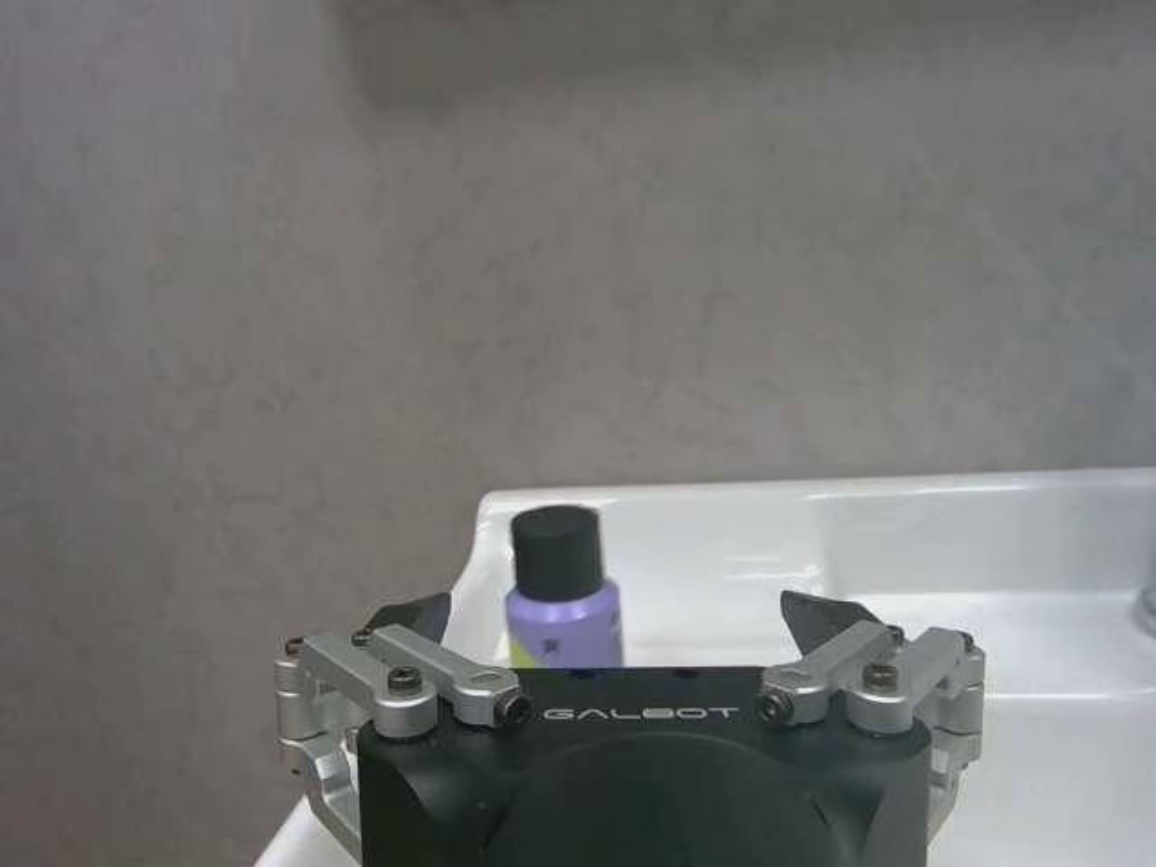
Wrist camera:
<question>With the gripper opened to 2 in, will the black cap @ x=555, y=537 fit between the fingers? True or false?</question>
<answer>true</answer>
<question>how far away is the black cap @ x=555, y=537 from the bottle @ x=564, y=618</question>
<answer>2.9 cm</answer>
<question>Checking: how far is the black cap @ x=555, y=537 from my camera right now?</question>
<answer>25.7 cm</answer>
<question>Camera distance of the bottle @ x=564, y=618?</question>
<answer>25.5 cm</answer>
